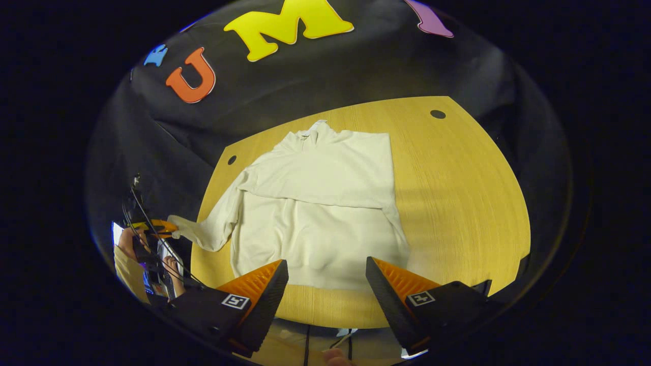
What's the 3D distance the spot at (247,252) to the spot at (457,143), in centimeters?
69.1 cm.
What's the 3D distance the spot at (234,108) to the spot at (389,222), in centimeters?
74.6 cm.
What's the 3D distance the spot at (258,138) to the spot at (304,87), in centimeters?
35.1 cm.
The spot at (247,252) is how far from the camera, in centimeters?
38.1 cm.
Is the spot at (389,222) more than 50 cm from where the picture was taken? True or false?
False.
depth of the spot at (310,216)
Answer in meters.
0.372 m.
